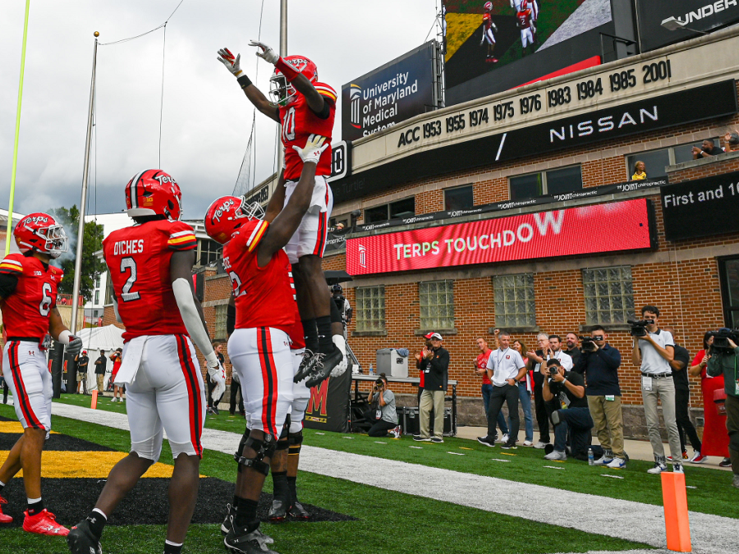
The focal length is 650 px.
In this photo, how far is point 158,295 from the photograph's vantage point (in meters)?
3.83

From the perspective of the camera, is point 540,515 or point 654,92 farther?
point 654,92

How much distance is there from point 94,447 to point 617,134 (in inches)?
669

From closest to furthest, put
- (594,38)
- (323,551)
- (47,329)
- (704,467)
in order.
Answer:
(323,551), (47,329), (704,467), (594,38)

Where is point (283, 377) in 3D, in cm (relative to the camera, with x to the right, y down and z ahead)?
(-57, 67, 425)

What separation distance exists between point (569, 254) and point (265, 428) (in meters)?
15.5

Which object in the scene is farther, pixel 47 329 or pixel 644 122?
pixel 644 122

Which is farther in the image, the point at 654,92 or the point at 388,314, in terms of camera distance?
the point at 388,314

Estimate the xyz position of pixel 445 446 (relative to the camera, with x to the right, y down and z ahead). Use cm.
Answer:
(150, 336, 1291)

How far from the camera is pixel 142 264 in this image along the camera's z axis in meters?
3.85

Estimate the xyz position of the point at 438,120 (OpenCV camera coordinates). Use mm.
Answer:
(2506, -5758, 23876)

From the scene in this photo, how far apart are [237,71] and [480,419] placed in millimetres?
15706

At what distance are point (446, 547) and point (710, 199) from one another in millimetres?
14025

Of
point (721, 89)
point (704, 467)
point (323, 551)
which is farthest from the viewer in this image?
point (721, 89)

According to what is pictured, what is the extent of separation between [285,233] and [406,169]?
20689mm

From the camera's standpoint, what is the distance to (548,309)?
62.4 ft

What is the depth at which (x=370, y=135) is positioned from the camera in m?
26.2

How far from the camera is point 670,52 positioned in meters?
19.0

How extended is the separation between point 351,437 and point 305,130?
31.6 feet

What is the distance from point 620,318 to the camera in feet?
58.3

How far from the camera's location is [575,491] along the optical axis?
776cm

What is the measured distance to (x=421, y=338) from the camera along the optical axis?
21845 mm

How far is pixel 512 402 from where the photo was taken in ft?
43.8
